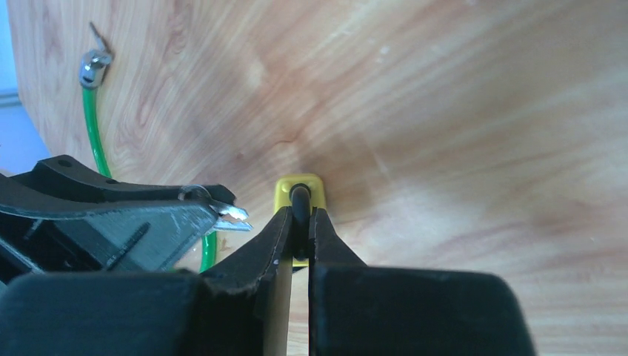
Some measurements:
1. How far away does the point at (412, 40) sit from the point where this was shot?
roughly 12.7 centimetres
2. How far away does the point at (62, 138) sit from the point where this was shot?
roughly 59.7 centimetres
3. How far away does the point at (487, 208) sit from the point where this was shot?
roughly 13.1 centimetres
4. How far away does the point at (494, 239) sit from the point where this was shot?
roughly 13.4 centimetres
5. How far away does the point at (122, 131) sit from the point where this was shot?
roughly 37.6 centimetres
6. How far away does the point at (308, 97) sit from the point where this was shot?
roughly 17.3 centimetres
